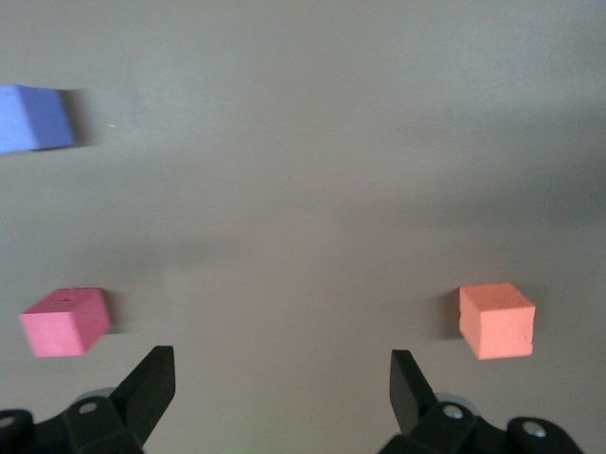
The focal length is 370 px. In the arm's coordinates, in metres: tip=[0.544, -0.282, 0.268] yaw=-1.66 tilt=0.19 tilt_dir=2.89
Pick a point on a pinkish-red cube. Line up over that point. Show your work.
Pinkish-red cube: at (63, 325)
Going straight down, the gripper lands at: (303, 219)
Error right in the image ≈ -0.276 m
Error up in the image ≈ -0.110 m
Image right, in the arm's axes = (cos(yaw), sin(yaw)) = (cos(-1.66), sin(-1.66)) = (-0.089, -0.996)
Image up, in the arm's axes = (-sin(yaw), cos(yaw)) = (0.996, -0.089)
Move = error right × image right + error up × image up = -0.276 × (-0.089, -0.996) + (-0.110) × (0.996, -0.089) = (-0.085, 0.285) m
New position = tip + move = (0.544, -0.282) + (-0.085, 0.285) = (0.459, 0.003) m
Length of the move = √((-0.085)² + 0.285²) = 0.297 m
Lined up already (within 0.02 m)? 0.297 ≥ 0.02, so no
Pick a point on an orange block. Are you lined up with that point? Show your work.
Orange block: at (497, 314)
Going straight down, the gripper lands at: (303, 219)
Error right in the image ≈ 0.210 m
Error up in the image ≈ -0.096 m
Image right, in the arm's axes = (cos(yaw), sin(yaw)) = (cos(-1.66), sin(-1.66)) = (-0.089, -0.996)
Image up, in the arm's axes = (-sin(yaw), cos(yaw)) = (0.996, -0.089)
Move = error right × image right + error up × image up = 0.210 × (-0.089, -0.996) + (-0.096) × (0.996, -0.089) = (-0.114, -0.201) m
New position = tip + move = (0.544, -0.282) + (-0.114, -0.201) = (0.430, -0.483) m
Length of the move = √((-0.114)² + (-0.201)²) = 0.231 m
Lined up (within 0.02 m)? 0.231 ≥ 0.02, so no
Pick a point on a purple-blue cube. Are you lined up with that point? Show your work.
Purple-blue cube: at (34, 123)
Going straight down, the gripper lands at: (303, 219)
Error right in the image ≈ -0.259 m
Error up in the image ≈ 0.113 m
Image right, in the arm's axes = (cos(yaw), sin(yaw)) = (cos(-1.66), sin(-1.66)) = (-0.089, -0.996)
Image up, in the arm's axes = (-sin(yaw), cos(yaw)) = (0.996, -0.089)
Move = error right × image right + error up × image up = -0.259 × (-0.089, -0.996) + 0.113 × (0.996, -0.089) = (0.136, 0.248) m
New position = tip + move = (0.544, -0.282) + (0.136, 0.248) = (0.680, -0.034) m
Length of the move = √(0.136² + 0.248²) = 0.283 m
Lined up (within 0.02 m)? 0.283 ≥ 0.02, so no
